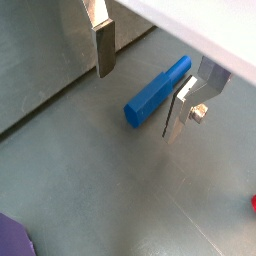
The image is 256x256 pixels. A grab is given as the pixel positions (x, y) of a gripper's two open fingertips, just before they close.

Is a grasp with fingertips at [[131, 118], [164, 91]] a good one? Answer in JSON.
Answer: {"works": false, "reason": "too_narrow"}

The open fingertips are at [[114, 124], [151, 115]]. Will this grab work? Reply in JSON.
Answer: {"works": false, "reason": "finger_hits_object"}

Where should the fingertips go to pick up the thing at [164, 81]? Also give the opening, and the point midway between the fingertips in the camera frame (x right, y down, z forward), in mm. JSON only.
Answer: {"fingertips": [[137, 91], [164, 121]], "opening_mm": 42, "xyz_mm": [28, -19, 171]}

